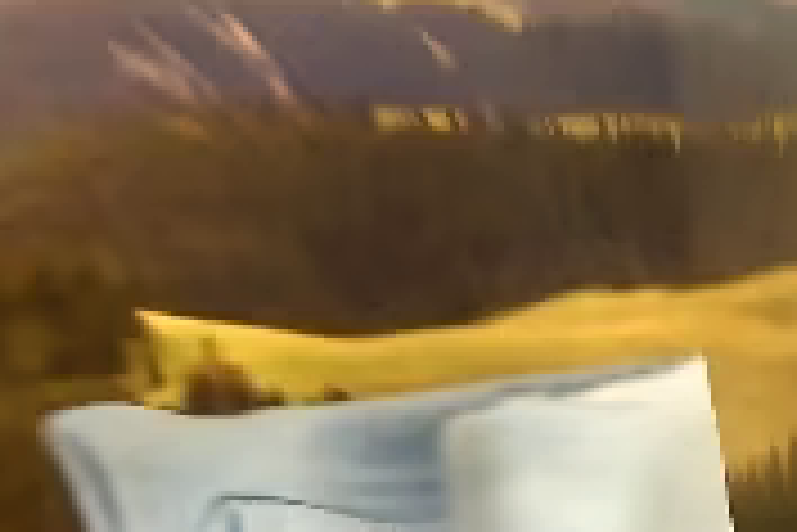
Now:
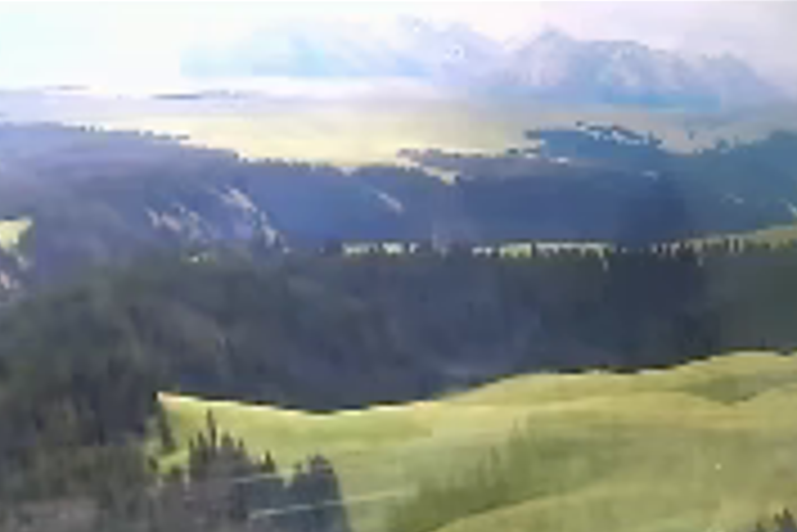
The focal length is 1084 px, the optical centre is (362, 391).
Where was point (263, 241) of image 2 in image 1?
[271, 101]
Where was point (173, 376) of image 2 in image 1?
[156, 288]
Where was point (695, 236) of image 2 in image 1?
[779, 114]
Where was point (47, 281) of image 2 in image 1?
out of view
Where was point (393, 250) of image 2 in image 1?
[437, 124]
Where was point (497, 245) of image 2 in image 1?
[560, 120]
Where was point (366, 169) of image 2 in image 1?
[412, 2]
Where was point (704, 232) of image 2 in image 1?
[791, 107]
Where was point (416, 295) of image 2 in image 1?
[460, 182]
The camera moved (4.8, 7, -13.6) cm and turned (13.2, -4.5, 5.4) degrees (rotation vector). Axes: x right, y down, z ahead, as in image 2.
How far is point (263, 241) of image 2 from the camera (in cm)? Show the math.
Same point in image 1: (271, 101)
Lens distortion: small
Without the rotation = (271, 101) rotated by (-13.2, 4.5, -5.4) degrees = (344, 363)
Parallax in y = 363 − 241 = 122 px
Pixels from centre = 363 − 391 = -28 px
Depth = (focal length × move down − pixels from centre × move ahead) / parallax = (1084 × 7 − (-28) × (-13.6)) / 122 = (7588 − 380.8) / 122 = 7207.2 / 122 = 59.1 cm
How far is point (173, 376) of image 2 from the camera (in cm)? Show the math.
Same point in image 1: (156, 288)
Lens distortion: small
Without the rotation = (156, 288) rotated by (-13.2, 4.5, -5.4) degrees = (245, 554)
Parallax in y = 554 − 376 = 178 px
Pixels from centre = 554 − 391 = 163 px
Depth = (focal length × move down − pixels from centre × move ahead) / parallax = (1084 × 7 − 163 × (-13.6)) / 178 = (7588 − (-2216.8)) / 178 = 9804.8 / 178 = 55.1 cm
